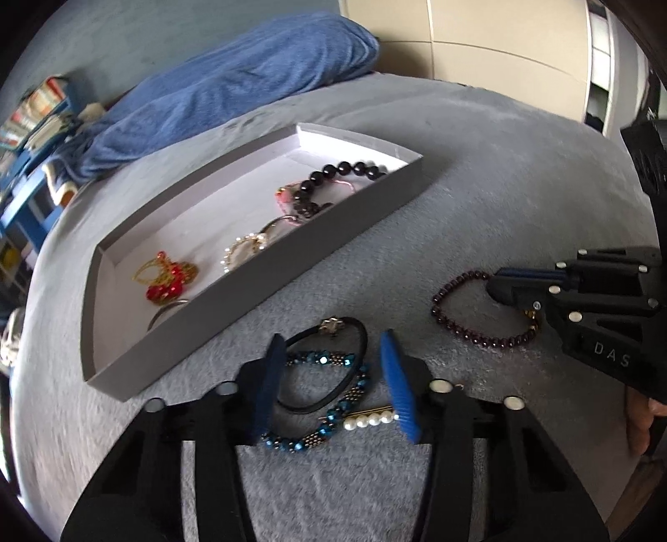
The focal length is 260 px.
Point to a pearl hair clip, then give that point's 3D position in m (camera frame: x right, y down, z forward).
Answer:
[370,417], at (0.017, 0.063, 0.101)

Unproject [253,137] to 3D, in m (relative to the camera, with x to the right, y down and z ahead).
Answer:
(-0.148, -0.254, 0.408)

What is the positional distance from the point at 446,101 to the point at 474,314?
545 mm

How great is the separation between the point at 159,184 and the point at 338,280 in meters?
0.406

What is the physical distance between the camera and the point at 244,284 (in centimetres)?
13.5

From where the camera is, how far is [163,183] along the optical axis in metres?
0.356

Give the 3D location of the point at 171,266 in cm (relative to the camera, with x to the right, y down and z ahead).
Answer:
(-13.0, -0.8, 17.7)

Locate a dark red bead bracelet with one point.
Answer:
[471, 333]

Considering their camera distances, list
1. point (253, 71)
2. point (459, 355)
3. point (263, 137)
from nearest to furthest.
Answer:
point (459, 355)
point (263, 137)
point (253, 71)

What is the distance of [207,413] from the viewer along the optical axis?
0.203 ft

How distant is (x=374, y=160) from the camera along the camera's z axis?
23.1 cm

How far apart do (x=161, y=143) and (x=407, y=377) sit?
0.950m

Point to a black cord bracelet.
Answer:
(364,343)

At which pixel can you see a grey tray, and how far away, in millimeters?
(243, 295), 140 millimeters

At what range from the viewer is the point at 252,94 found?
688mm

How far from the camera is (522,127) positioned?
0.315m

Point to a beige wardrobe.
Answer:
[479,42]

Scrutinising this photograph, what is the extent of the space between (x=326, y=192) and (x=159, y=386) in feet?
0.666

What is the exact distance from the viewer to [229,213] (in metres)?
0.231

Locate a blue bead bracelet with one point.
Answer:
[329,417]

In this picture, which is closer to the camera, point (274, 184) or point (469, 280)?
point (469, 280)

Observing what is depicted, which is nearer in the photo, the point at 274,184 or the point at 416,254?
the point at 416,254

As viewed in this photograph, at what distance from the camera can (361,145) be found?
234mm
